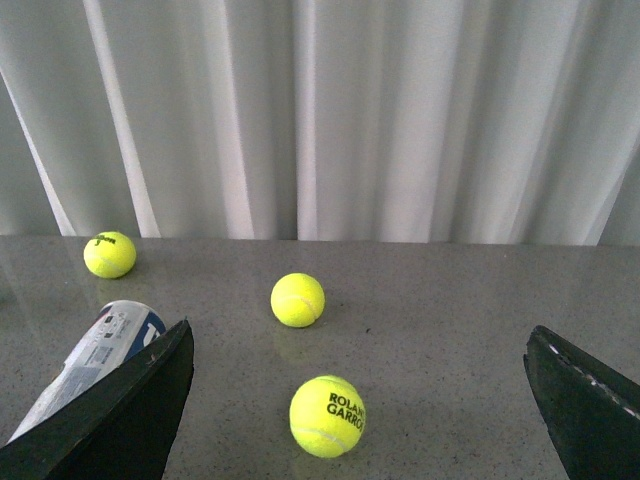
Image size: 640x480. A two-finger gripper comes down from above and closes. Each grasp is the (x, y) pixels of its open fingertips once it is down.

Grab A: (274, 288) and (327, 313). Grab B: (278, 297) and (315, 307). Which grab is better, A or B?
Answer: A

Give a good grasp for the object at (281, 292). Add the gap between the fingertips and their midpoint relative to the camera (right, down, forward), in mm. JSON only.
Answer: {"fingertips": [[266, 304], [329, 299]], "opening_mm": 80, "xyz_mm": [-28, 71, 502]}

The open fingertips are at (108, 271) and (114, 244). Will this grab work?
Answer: Yes

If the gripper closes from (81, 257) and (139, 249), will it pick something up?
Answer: Yes

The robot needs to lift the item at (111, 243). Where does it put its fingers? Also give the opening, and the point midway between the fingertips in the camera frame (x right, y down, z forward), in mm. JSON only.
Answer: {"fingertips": [[81, 261], [139, 250]], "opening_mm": 79, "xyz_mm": [-311, 16, 587]}

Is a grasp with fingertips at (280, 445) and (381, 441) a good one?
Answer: No

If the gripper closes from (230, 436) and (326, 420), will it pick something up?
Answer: No

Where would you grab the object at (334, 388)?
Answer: [[277, 416], [376, 421]]

